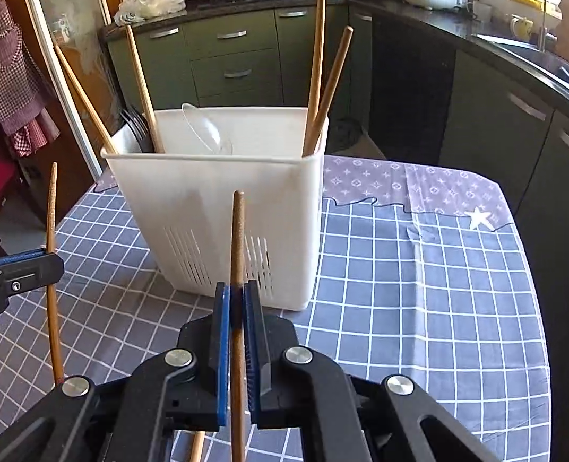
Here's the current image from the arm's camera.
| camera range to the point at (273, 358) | 8.3 cm |
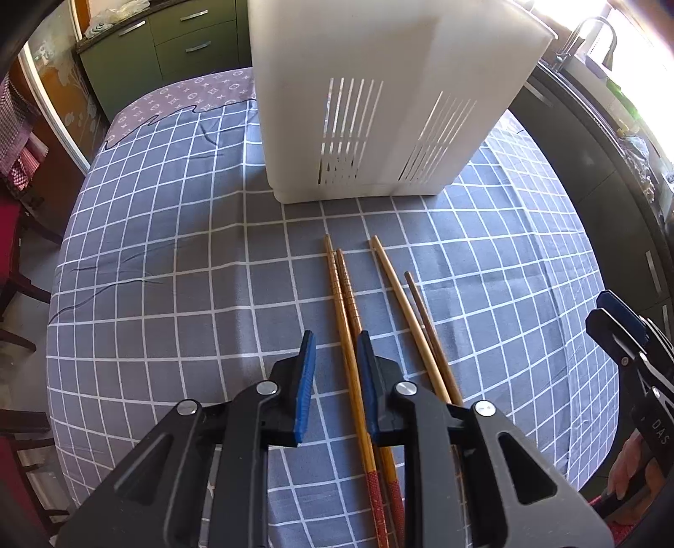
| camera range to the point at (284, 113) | 9.9 cm |
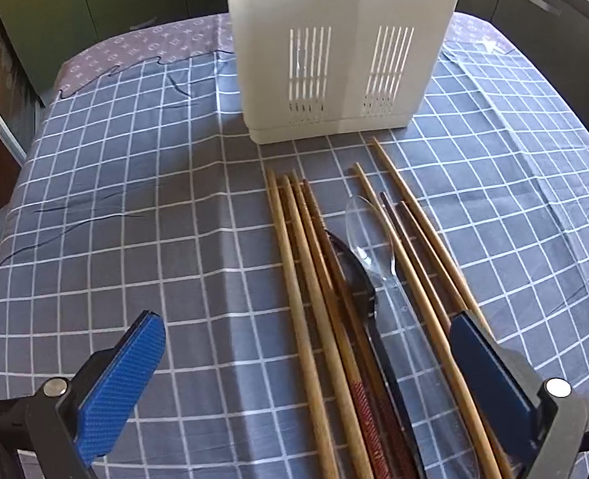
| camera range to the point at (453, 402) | 16.6 cm |
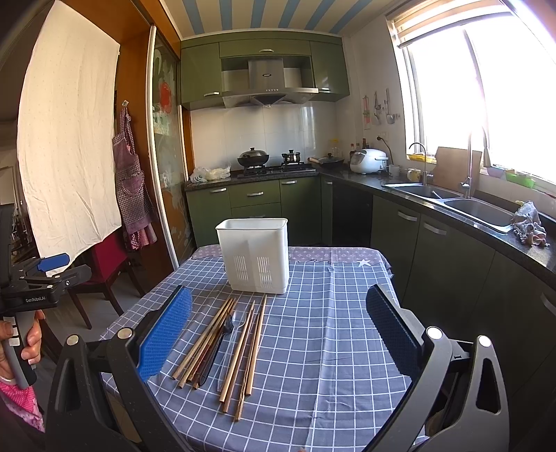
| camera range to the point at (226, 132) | 219.3 cm |
